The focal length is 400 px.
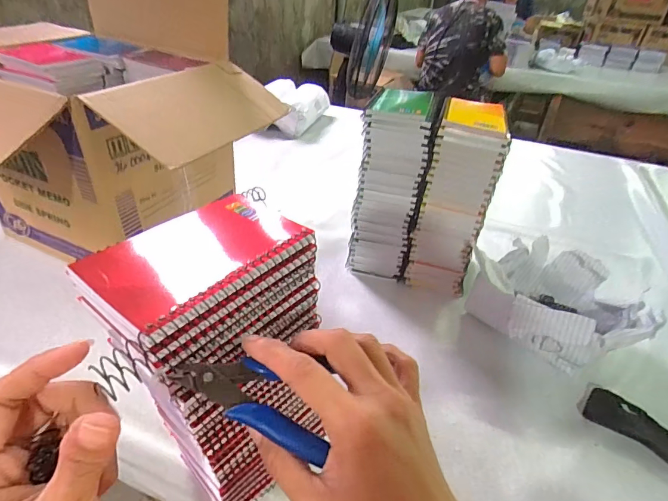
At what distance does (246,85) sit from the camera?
610 millimetres

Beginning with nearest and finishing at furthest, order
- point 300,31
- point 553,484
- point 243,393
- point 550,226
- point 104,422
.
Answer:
1. point 104,422
2. point 243,393
3. point 553,484
4. point 550,226
5. point 300,31

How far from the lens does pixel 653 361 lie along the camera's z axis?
54.4 cm

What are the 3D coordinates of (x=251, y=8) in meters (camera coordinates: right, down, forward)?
(-0.392, -1.150, 1.888)

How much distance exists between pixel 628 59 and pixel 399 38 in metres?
1.28

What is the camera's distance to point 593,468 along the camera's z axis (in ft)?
1.44

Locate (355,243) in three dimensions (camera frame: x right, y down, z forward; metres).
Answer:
(0.036, -0.013, 0.668)

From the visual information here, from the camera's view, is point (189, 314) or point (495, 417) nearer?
point (189, 314)

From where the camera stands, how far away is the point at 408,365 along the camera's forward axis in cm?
24.8

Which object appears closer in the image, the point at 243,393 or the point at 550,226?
the point at 243,393

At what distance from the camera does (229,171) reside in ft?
2.47

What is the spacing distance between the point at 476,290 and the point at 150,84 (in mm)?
546

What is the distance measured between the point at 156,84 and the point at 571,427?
682mm

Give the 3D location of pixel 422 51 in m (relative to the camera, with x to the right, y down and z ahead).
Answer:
(0.444, -0.998, 1.998)

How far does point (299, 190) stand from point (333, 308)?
387 millimetres

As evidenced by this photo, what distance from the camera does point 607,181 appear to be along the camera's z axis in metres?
0.98

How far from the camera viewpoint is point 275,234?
0.77 meters

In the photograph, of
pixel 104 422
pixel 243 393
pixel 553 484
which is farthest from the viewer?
pixel 553 484

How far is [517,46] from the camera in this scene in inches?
86.33

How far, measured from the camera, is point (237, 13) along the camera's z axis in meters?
1.82

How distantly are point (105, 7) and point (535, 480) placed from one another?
956mm

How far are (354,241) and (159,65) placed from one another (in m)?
0.43

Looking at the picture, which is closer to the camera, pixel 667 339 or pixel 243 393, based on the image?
pixel 243 393
